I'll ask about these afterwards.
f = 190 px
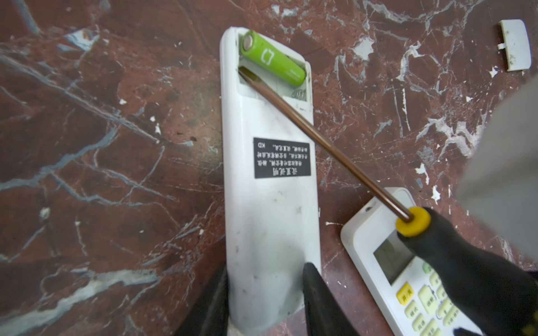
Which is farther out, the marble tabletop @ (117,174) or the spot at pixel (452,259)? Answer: the marble tabletop @ (117,174)
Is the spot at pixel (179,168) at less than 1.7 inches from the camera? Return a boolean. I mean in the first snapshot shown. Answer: false
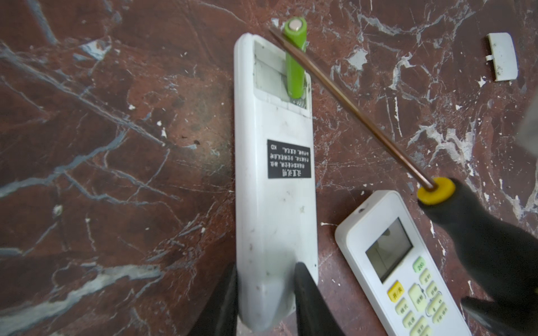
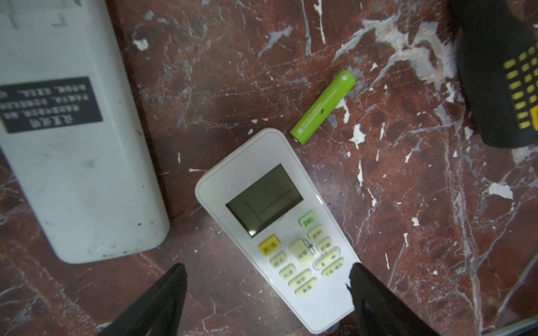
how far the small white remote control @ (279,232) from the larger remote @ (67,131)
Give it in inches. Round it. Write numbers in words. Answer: four inches
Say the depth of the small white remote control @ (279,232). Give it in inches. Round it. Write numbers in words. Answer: four inches
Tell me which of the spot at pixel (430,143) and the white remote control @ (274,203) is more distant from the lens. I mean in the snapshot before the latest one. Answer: the spot at pixel (430,143)
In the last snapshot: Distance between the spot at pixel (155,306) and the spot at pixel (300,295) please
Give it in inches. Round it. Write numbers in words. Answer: three inches
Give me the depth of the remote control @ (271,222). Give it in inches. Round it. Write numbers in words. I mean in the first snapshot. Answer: three inches
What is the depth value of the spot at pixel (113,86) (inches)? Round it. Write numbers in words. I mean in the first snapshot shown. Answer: four inches
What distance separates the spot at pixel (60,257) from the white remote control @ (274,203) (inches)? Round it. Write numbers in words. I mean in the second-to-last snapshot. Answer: four inches
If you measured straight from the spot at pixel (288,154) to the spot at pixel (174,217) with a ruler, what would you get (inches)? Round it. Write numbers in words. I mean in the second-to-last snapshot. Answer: three inches
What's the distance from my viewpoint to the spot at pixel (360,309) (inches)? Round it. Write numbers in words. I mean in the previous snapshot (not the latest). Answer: five inches
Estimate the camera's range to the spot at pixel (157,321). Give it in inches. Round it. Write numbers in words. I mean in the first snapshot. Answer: four inches
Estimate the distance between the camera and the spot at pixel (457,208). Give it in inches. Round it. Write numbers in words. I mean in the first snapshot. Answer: six inches
